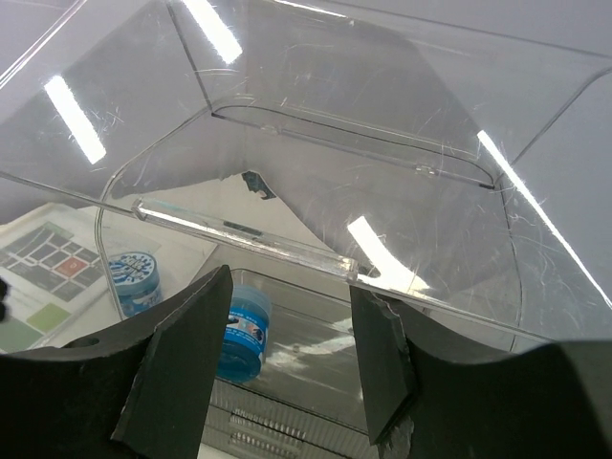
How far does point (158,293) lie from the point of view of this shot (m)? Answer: It's about 0.538 m away.
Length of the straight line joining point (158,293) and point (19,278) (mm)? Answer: Roughly 211 mm.
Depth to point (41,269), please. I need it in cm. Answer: I'd say 56.5 cm.
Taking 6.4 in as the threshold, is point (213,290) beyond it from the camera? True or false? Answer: False.
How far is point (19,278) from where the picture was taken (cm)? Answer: That's 54.7 cm.
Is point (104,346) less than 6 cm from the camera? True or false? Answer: False.
